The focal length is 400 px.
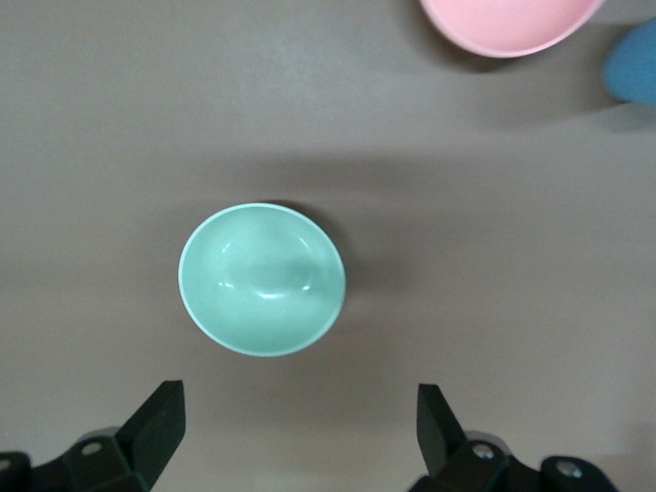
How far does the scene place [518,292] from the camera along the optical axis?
14.91 inches

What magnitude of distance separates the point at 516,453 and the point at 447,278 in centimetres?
23.2

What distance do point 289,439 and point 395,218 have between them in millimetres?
270

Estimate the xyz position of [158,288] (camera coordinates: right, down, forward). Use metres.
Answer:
(-0.166, 0.040, 0.382)

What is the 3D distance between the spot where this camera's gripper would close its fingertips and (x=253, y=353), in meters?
0.191

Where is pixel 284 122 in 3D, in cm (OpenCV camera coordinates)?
(-3.9, -10.5, 33.3)

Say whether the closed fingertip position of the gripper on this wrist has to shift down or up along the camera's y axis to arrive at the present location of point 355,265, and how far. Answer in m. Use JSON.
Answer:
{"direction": "up", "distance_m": 0.042}

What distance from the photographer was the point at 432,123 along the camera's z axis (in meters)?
0.332

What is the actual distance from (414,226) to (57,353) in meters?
0.381

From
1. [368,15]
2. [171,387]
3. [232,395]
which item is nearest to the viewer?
[171,387]

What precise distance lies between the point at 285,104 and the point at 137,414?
0.268 m

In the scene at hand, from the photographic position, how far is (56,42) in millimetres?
315

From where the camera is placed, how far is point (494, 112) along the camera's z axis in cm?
32.8

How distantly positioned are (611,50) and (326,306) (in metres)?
0.311

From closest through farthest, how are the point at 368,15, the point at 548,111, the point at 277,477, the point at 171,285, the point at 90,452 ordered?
the point at 90,452, the point at 368,15, the point at 548,111, the point at 171,285, the point at 277,477

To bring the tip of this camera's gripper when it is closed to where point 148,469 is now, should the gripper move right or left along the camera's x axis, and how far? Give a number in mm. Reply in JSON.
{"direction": "left", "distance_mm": 45}

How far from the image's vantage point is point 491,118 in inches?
12.99

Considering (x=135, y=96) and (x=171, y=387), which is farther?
(x=135, y=96)

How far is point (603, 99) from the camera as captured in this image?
0.325 meters

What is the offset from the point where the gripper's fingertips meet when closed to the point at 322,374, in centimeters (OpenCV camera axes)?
(0.2, 7.2, 24.6)

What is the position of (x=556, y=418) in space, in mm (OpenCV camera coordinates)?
(243, 185, 424)

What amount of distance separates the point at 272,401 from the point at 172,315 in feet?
0.453

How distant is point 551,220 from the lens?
0.357m

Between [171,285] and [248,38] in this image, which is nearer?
[248,38]

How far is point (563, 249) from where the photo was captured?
1.197 feet

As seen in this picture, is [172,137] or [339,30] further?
[172,137]

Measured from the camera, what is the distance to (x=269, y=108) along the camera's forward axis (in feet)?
1.080
